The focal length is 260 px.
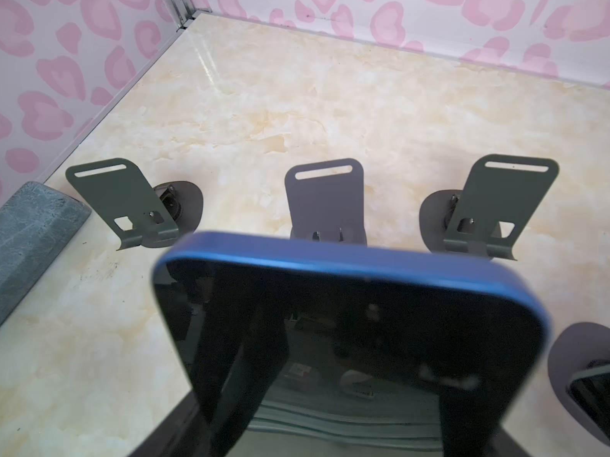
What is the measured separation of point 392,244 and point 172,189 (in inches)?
10.38

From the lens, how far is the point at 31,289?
30.4 cm

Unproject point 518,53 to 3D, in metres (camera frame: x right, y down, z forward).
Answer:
(0.312, -0.239, 0.351)

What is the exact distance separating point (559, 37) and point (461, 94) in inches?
5.65

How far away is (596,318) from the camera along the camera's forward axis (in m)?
0.211

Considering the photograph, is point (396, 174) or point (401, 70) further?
point (401, 70)

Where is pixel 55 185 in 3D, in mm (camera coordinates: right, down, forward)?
(-321, -52, 362)

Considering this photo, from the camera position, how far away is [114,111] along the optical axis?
0.409m

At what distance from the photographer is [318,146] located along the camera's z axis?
33.3 centimetres

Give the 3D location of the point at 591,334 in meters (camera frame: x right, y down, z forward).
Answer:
(0.253, 0.087, 0.206)

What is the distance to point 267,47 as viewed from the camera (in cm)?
43.0

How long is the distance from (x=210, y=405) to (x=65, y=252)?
35.2 cm

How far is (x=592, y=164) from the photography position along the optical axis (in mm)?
270

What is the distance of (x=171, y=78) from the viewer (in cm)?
42.6

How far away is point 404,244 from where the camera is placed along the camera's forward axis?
265 mm

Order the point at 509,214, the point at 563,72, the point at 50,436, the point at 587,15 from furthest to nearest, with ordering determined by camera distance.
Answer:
1. the point at 563,72
2. the point at 587,15
3. the point at 50,436
4. the point at 509,214

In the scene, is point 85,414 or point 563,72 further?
point 563,72

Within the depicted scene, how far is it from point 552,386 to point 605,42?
40.5 cm

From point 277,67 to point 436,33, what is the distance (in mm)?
249

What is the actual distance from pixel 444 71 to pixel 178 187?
396 mm

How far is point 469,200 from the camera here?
196 mm

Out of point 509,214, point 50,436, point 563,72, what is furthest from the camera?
point 563,72
